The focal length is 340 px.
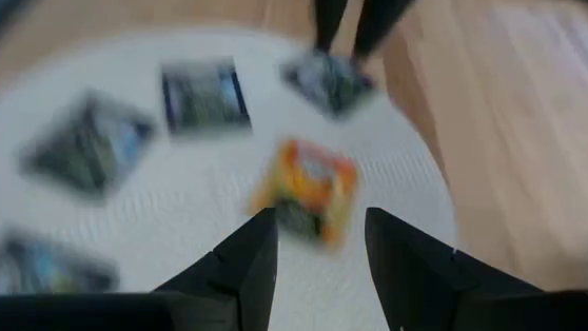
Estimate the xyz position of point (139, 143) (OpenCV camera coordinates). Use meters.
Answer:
(-0.114, -0.016, 0.252)

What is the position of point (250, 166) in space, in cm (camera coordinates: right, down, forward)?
(-3.3, 0.0, 25.7)

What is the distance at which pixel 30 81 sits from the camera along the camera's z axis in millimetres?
268

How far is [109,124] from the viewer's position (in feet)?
0.84

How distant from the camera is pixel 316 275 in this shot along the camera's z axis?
0.22 metres

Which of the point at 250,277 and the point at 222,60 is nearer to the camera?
the point at 250,277

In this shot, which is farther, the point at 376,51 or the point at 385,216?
the point at 376,51

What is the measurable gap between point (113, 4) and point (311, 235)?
11.89 inches

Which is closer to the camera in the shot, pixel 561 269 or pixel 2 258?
pixel 2 258

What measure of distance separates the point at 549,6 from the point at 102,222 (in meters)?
0.62

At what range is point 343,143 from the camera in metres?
0.28

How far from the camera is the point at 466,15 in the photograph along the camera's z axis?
1.425ft

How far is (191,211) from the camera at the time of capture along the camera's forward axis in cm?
23.0

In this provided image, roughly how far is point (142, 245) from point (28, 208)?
77 millimetres

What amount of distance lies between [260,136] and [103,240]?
131 millimetres

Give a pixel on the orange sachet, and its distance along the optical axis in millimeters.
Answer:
[310,187], 254 millimeters

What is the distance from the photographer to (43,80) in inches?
10.67

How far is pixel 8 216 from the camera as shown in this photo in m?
0.21
